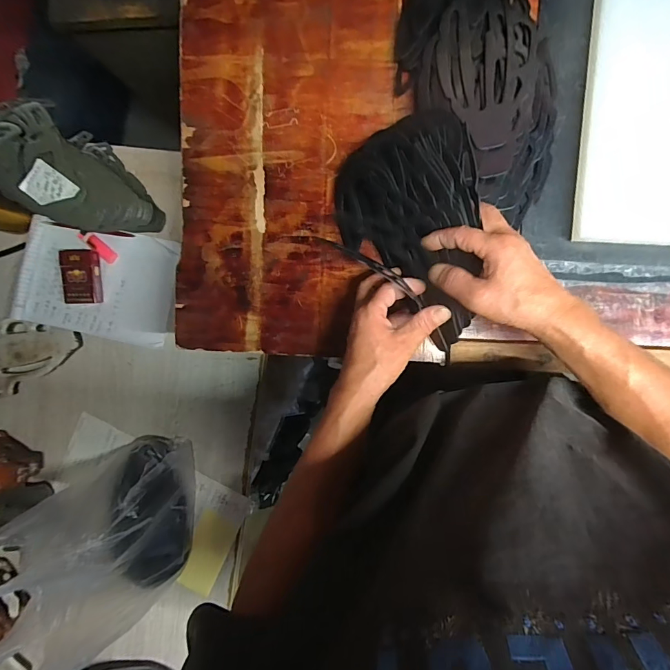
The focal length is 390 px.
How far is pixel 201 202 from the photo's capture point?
0.525 meters

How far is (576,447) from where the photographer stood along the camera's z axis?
0.290 meters

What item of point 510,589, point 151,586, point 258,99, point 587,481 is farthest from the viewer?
point 151,586

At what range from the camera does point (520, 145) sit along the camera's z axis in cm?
44.8

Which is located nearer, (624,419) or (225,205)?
(624,419)

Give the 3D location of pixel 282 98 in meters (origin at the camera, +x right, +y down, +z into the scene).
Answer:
(-0.068, -0.303, 0.503)

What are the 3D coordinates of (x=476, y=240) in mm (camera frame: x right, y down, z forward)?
(133, -89, 367)

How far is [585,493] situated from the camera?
0.818ft

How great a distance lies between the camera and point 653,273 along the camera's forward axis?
463mm

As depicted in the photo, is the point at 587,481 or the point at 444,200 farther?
the point at 444,200

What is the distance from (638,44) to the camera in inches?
17.03

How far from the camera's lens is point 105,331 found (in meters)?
0.682

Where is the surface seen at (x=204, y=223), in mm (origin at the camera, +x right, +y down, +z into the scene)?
(-175, -149, 525)

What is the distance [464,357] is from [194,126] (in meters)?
0.459

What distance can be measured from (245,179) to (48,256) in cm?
42.6

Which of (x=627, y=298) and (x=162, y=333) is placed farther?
(x=162, y=333)

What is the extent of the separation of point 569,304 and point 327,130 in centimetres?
35.4

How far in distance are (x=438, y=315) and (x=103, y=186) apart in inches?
19.15

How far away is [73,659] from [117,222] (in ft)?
1.970

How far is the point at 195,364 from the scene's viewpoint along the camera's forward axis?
0.688m

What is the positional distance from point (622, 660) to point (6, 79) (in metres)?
1.880

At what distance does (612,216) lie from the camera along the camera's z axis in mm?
452

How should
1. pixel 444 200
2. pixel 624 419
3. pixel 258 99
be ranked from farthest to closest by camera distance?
pixel 258 99 → pixel 444 200 → pixel 624 419
